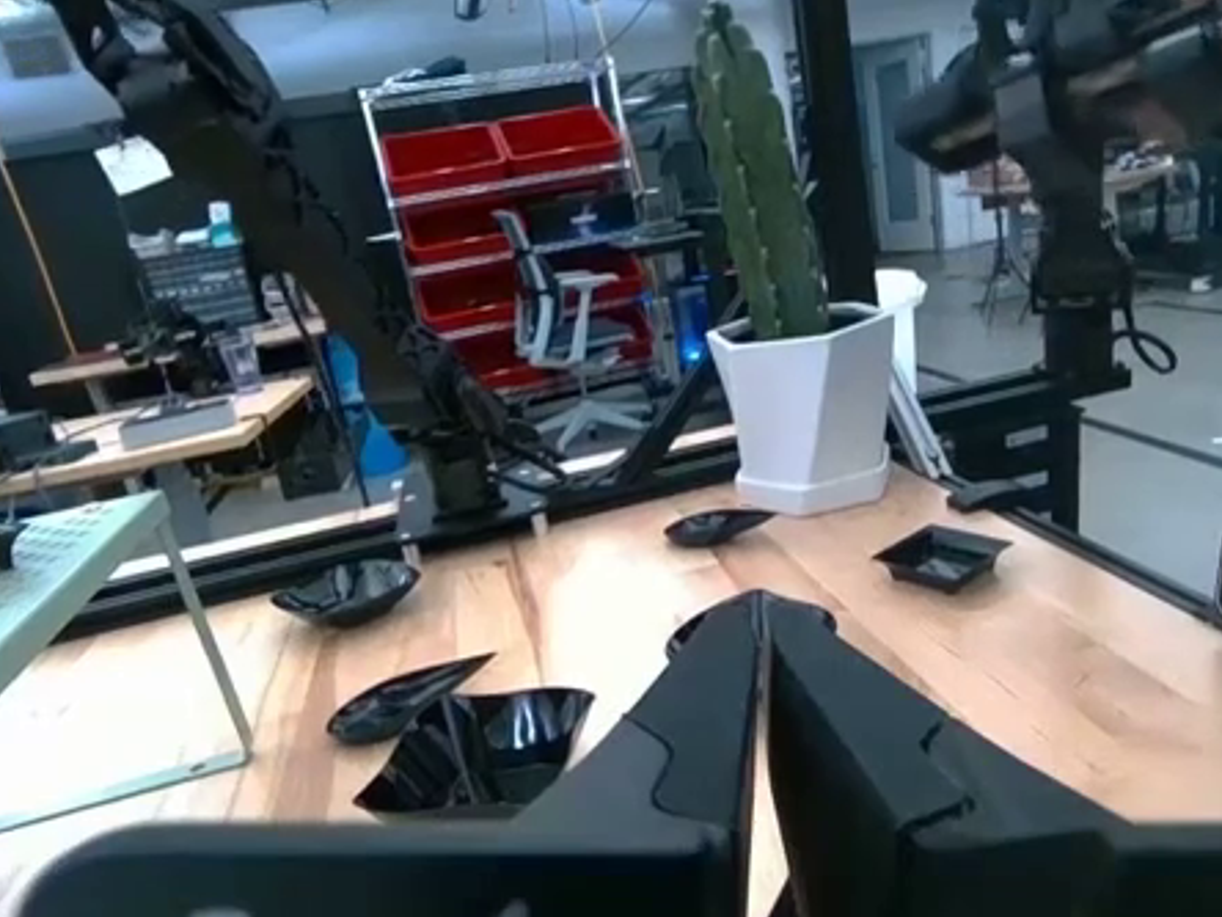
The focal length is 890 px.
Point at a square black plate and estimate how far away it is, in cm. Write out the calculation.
Location: (939, 557)
Edge pixels: (890, 546), (989, 569)
Size in the image = √((989 - 890)² + (569 - 546)²) = 102 px
Actual size ≈ 6.6 cm
Depth = focal length × actual size / size in the image = 890 × 6.6 / 102 = 57.6 cm
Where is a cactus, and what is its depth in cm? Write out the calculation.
Location: (769, 224)
Edge pixels: (716, 179), (790, 161)
Size in the image = √((790 - 716)² + (179 - 161)²) = 76 px
Actual size ≈ 5.6 cm
Depth = focal length × actual size / size in the image = 890 × 5.6 / 76 = 65.6 cm
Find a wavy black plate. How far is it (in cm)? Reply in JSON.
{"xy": [483, 753], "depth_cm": 39.0}
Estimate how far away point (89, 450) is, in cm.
171.8
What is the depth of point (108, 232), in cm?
336.5
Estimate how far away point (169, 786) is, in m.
0.469
